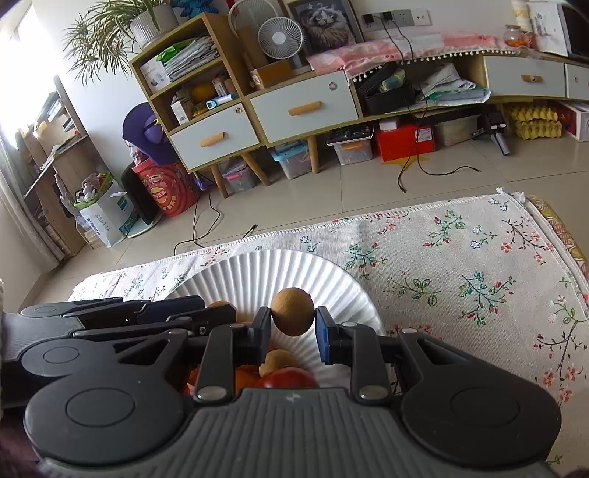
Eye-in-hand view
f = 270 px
**Give the depth of the brown fruit at 293,311 relative to the camera. [cm] Roughly is fine.**
14 cm.

**Which is further off, the spot at 117,336 or the spot at 78,298?**
The spot at 78,298.

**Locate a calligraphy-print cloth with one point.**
This photo doesn't show any calligraphy-print cloth.

